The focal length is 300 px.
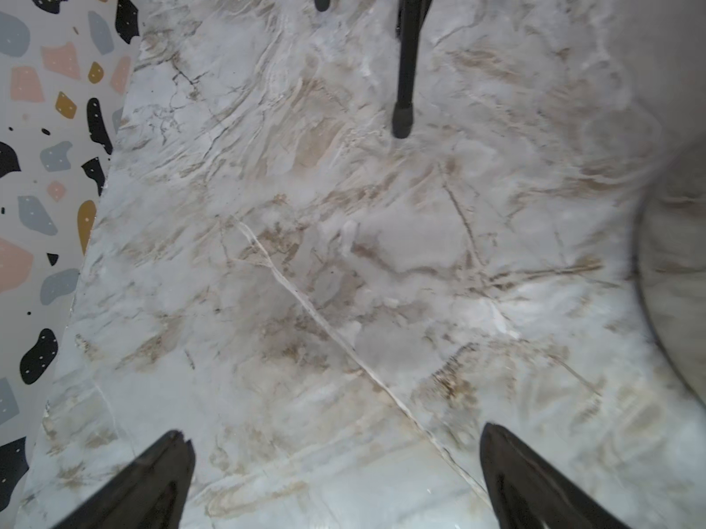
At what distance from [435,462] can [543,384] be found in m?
0.088

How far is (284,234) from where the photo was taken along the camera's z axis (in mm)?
251

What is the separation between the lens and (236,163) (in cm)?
27.6

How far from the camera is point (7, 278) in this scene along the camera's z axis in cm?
25.0

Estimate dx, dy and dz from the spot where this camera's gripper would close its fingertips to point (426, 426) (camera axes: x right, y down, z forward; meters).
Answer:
(0.055, 0.050, 0.109)

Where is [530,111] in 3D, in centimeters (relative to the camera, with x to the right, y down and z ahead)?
(14.9, -12.1, 26.6)

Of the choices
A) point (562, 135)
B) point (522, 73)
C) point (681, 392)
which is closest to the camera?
point (681, 392)

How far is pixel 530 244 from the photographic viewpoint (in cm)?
23.3

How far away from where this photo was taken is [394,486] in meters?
0.194

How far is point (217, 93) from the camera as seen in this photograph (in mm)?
302

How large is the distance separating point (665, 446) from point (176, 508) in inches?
10.65

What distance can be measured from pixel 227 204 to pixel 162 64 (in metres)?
0.190

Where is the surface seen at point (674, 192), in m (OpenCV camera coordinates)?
(0.229, -0.048, 0.228)

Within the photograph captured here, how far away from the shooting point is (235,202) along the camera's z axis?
26.4 cm

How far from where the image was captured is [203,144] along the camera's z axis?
0.285 metres

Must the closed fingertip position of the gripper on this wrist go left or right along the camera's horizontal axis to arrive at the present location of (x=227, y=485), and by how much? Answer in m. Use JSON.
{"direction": "left", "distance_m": 0.085}

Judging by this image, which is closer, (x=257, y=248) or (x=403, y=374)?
(x=403, y=374)

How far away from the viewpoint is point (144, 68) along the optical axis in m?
0.321

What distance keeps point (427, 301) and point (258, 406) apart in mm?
146

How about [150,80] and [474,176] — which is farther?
[150,80]

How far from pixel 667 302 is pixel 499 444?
8.06 inches

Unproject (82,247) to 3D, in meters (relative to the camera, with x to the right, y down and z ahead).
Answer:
(-0.303, -0.018, 0.316)

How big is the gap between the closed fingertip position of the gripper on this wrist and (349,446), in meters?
0.127

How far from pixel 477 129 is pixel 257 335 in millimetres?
246

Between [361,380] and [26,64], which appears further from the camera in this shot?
[26,64]

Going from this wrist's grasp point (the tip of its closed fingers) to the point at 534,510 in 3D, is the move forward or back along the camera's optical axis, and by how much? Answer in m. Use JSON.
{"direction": "back", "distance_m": 0.022}

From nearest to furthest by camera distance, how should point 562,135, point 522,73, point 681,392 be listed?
point 681,392 → point 562,135 → point 522,73
